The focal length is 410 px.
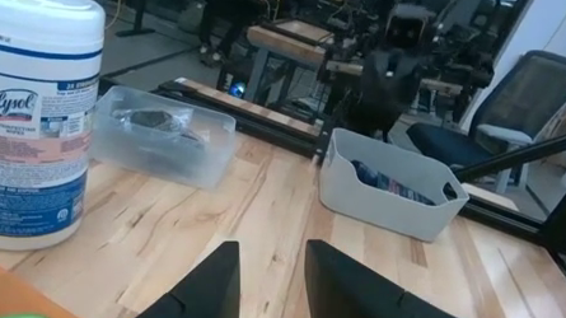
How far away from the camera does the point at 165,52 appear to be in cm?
468.9

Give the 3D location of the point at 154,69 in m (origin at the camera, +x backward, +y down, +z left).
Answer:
(-3.999, -0.883, 1.271)

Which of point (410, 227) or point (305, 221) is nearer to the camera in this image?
point (305, 221)

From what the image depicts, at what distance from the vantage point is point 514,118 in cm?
242.1

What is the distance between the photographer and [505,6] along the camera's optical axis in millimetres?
3782

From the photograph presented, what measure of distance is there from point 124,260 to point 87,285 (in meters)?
0.046

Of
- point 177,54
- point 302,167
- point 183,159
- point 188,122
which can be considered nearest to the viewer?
point 183,159

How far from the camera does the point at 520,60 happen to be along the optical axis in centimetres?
253.3

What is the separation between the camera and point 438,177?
0.680 metres

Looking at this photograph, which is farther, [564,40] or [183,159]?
[564,40]

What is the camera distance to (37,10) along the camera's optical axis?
264 mm

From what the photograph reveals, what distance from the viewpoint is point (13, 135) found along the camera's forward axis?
28.9 centimetres

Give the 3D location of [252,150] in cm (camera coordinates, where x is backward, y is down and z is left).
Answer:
(-70.6, -1.3, 5.4)

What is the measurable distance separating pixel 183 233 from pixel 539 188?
3.913 meters

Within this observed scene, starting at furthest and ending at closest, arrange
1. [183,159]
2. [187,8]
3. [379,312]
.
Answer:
[187,8] → [183,159] → [379,312]

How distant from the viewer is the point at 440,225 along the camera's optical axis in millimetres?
596

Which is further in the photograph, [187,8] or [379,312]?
[187,8]

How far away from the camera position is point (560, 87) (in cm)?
231.4

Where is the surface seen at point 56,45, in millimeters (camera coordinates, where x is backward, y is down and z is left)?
(-276, -80, 158)

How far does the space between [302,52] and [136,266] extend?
1.769 meters

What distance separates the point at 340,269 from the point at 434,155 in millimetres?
2359

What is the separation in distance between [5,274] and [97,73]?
0.168 metres

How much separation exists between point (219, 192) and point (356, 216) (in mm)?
201
